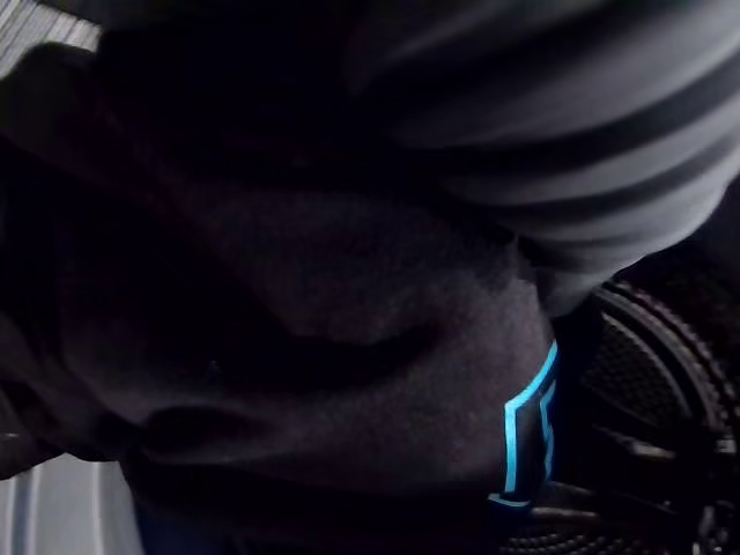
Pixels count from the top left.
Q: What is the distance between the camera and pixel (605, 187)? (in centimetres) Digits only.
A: 5.3
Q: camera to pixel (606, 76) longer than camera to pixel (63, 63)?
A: no
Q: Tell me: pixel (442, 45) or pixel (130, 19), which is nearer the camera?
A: pixel (442, 45)
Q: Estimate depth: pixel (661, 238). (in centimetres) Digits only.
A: 6.2
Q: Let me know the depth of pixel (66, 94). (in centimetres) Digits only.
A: 7.7
